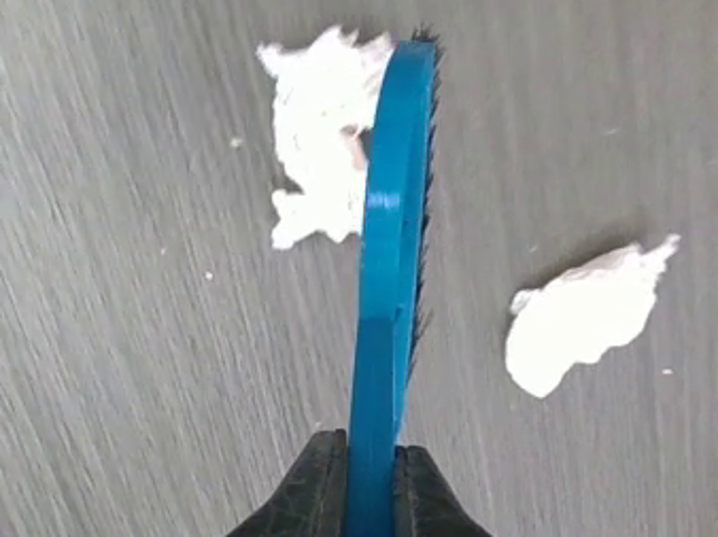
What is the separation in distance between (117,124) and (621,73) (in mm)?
183

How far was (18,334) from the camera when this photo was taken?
30.2 cm

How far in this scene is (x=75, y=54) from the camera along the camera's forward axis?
27.9cm

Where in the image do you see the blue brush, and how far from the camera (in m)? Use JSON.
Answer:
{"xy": [396, 209], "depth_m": 0.147}

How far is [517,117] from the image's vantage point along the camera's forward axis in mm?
314

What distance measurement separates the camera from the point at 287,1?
0.941 feet

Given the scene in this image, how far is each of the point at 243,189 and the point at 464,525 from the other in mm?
220

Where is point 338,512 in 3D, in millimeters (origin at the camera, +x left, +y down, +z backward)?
(3, 32, -106)

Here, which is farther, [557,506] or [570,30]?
[557,506]

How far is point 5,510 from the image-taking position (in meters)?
0.321

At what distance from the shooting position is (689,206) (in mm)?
339

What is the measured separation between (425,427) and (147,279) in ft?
0.423

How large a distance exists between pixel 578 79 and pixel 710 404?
0.164 meters

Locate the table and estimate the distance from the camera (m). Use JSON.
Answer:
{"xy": [22, 164], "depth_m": 0.286}

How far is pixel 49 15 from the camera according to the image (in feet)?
0.900

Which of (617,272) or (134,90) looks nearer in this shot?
(134,90)

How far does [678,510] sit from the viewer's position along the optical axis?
38.7 centimetres

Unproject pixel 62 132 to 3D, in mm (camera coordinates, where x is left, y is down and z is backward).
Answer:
(98, -45, -285)

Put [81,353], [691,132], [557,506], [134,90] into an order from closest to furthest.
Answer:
[134,90] → [81,353] → [691,132] → [557,506]
